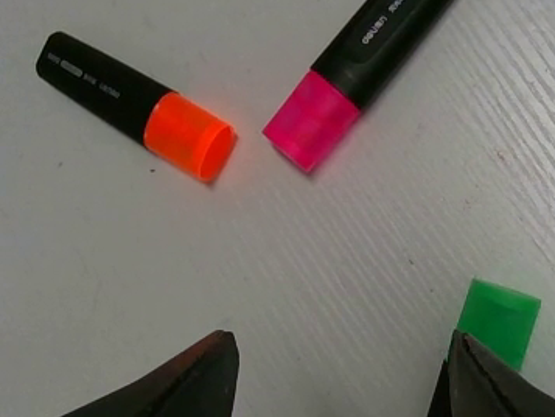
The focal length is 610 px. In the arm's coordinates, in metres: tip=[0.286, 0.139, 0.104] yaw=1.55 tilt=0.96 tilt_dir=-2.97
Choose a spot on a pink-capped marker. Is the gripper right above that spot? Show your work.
Pink-capped marker: at (370, 45)
Going straight down, the gripper lands at: (414, 333)
Error right in the picture ≈ -0.013 m
Error up in the picture ≈ 0.110 m
Picture right, in the arm's axes = (cos(yaw), sin(yaw)) = (cos(1.55), sin(1.55)) = (0.021, 1.000)
Picture up, in the arm's axes = (-sin(yaw), cos(yaw)) = (-1.000, 0.021)
Move = error right * picture right + error up * picture up = -0.013 * (0.021, 1.000) + 0.110 * (-1.000, 0.021) = (-0.110, -0.011) m
Goal = tip + move = (0.286, 0.139) + (-0.110, -0.011) = (0.176, 0.128) m
Distance to move = sqrt((-0.110)^2 + (-0.011)^2) = 0.111 m
Lined up (within 0.02 m)? 0.111 >= 0.02, so no
